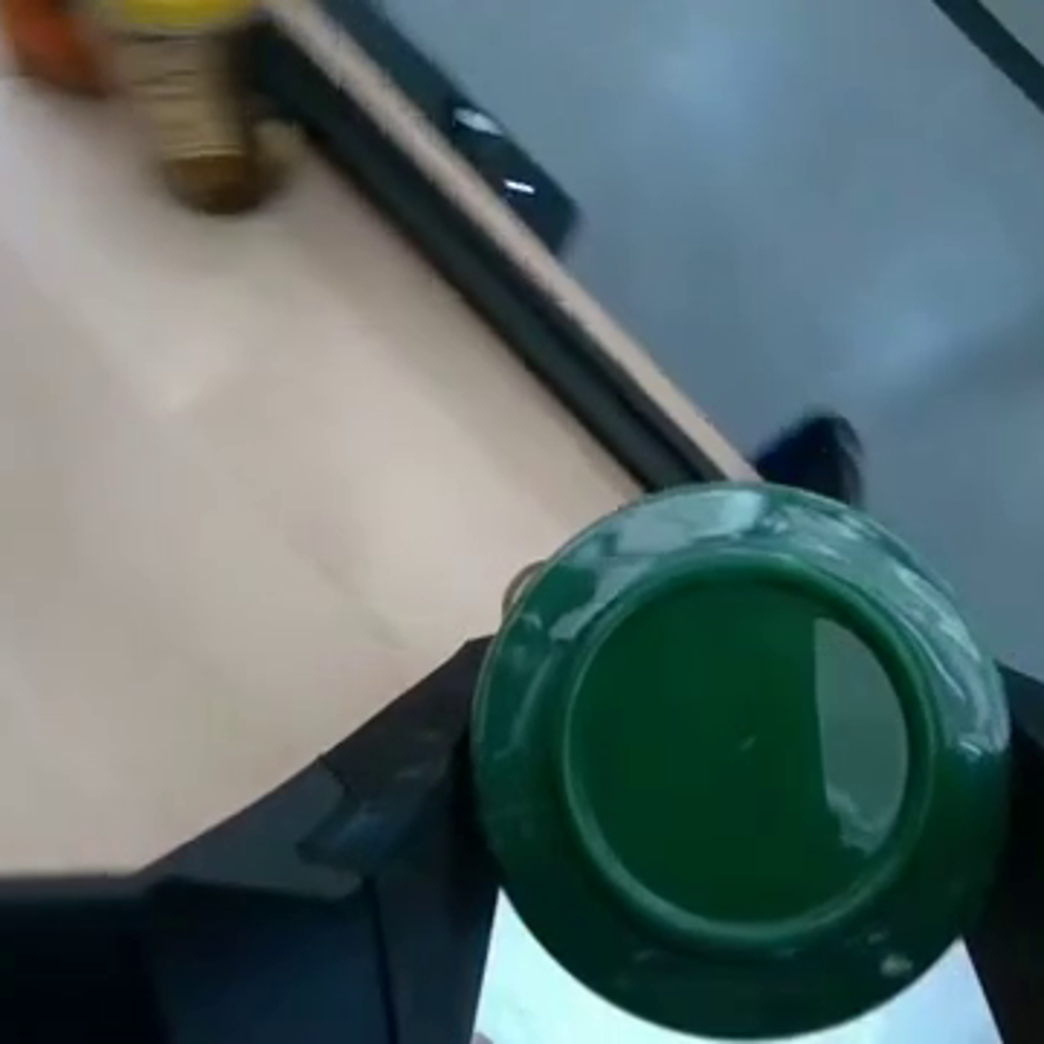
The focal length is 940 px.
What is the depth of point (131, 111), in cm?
32.8
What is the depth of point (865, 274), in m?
1.375
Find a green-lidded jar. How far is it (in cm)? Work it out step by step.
Location: (743, 729)
Edges: (474, 761), (1004, 761)
Size in pixels = 1004 - 474 = 530 px
Physical size ~ 4.4 cm
Depth = focal length * physical size / size in pixels = 940 * 4.4 / 530 = 7.8 cm
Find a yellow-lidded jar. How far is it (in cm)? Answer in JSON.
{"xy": [216, 114], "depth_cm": 27.2}
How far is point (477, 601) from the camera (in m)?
0.321
